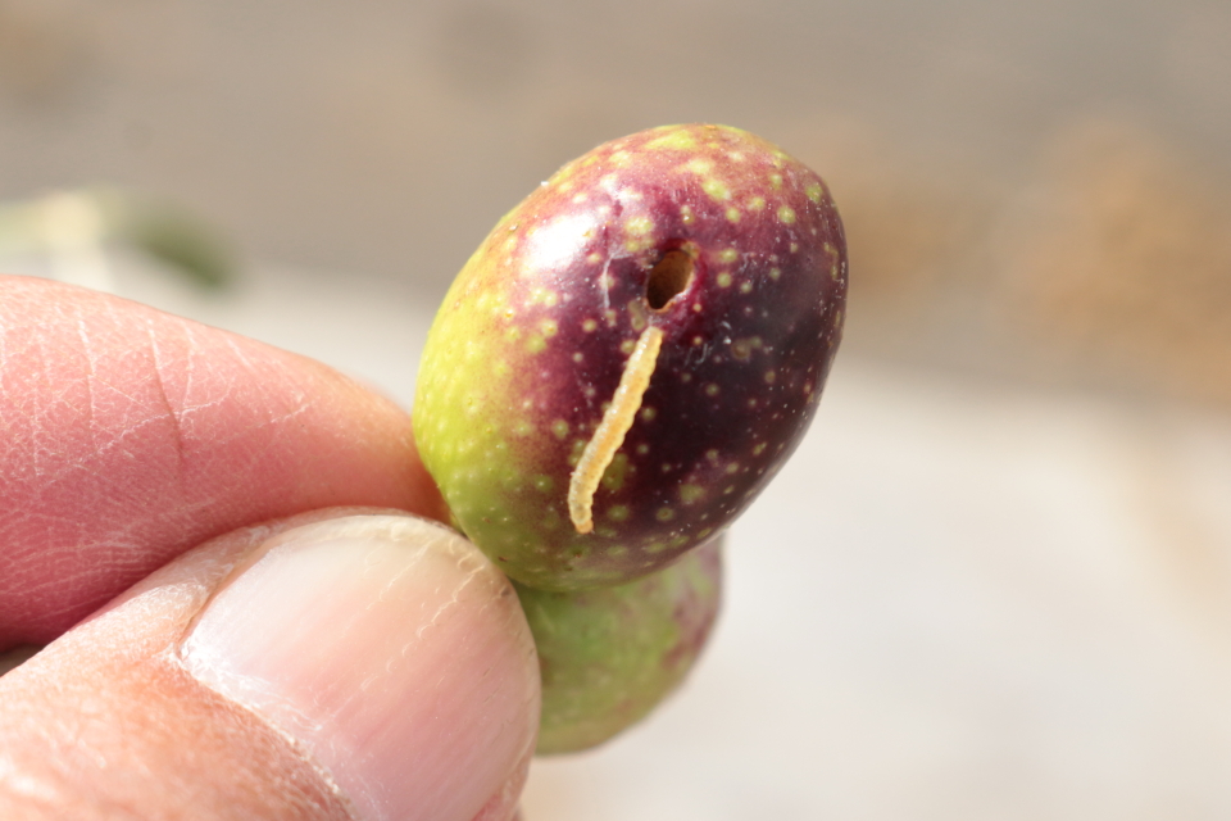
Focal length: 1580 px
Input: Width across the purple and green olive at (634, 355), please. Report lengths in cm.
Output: about 1.6 cm
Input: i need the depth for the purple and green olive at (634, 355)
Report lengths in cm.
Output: about 6.5 cm
